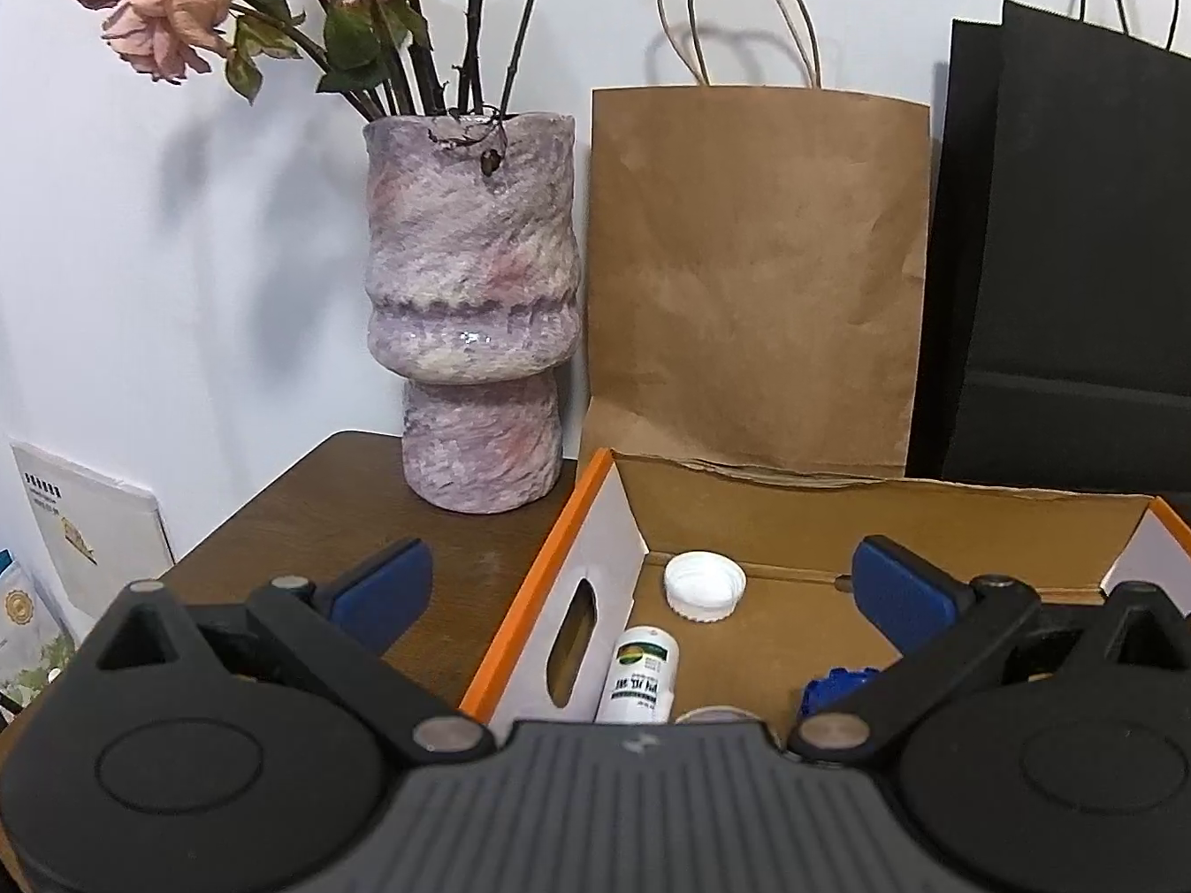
When the vase at [471, 320] is moved to the white cap at [706, 585], does it go right or left in the photo?

right

Is the white cap at [706, 585] too wide for fingers limited to a 0.08 m opening? (yes/no)

no

Which direction in the image, down or up, should the cardboard box at [613, 541] be moved toward the small white bottle at [644, 678]?

down

Starting from the vase at [471, 320], which way in the image do you go to reach the cardboard box at [613, 541]: up or down?

down

